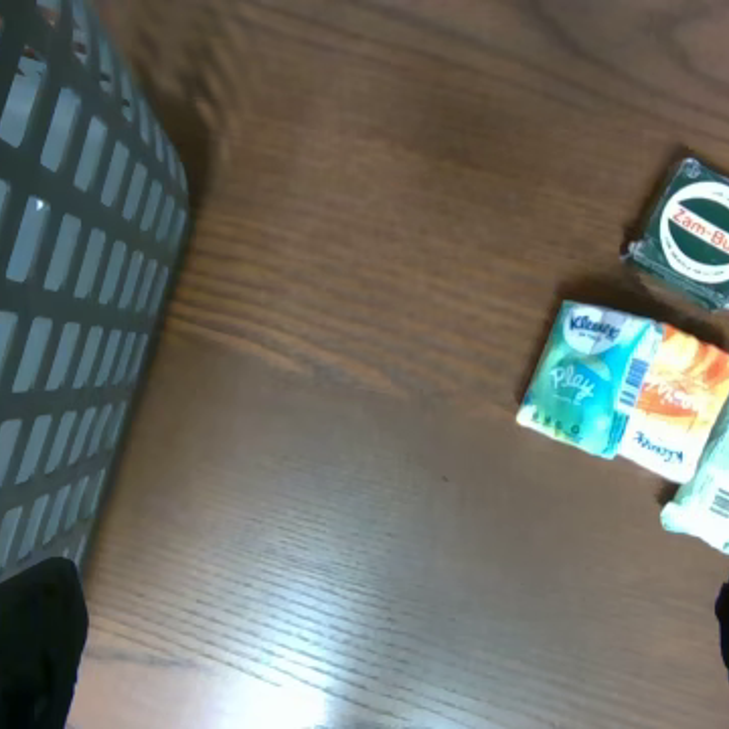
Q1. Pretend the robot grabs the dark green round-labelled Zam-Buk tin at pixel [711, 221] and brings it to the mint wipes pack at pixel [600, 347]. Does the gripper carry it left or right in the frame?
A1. left

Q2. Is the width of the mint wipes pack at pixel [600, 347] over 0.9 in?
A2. yep

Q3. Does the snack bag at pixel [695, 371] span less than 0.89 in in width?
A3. nope

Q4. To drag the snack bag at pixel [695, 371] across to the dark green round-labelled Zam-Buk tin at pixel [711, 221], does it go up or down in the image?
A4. up

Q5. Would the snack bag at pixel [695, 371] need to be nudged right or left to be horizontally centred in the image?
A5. left

